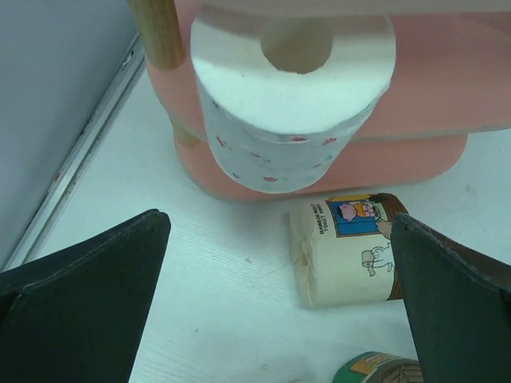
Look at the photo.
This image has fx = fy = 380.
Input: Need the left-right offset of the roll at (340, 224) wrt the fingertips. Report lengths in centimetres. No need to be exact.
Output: right 5 centimetres
